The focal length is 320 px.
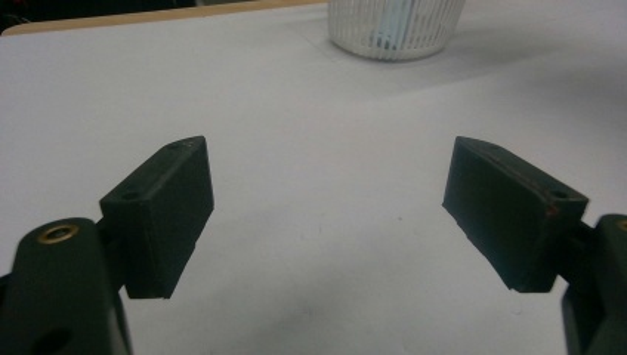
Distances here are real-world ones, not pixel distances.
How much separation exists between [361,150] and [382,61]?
0.436 ft

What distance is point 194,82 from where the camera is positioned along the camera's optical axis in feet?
0.817

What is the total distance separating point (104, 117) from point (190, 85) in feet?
0.212

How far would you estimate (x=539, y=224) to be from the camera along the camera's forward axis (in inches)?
2.85

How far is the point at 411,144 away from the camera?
0.682 ft

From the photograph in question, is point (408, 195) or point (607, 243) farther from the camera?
point (408, 195)

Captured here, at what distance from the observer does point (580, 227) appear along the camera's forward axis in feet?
0.234

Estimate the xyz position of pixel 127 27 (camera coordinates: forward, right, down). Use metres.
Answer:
(0.318, -0.184, -0.150)

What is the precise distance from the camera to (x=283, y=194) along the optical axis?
0.171 m

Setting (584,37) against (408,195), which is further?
(584,37)

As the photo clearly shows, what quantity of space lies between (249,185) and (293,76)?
0.128m

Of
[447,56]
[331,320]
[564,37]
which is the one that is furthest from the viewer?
[564,37]

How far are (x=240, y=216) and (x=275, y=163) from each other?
0.043 metres

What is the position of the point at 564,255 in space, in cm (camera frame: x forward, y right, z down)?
(7.3, 5.8, 1.8)

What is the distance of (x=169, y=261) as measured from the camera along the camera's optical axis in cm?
7.7

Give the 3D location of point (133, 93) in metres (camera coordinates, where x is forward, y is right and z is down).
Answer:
(0.231, -0.129, -0.060)

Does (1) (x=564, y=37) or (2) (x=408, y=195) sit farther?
(1) (x=564, y=37)

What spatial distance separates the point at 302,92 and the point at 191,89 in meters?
0.084

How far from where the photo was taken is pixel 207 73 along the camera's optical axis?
26.1cm

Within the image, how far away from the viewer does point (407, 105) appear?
24.2cm

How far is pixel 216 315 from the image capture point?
0.406ft

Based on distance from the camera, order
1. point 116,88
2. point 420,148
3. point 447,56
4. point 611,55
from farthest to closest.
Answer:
point 611,55 → point 447,56 → point 116,88 → point 420,148

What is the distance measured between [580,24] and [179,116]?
0.498 m
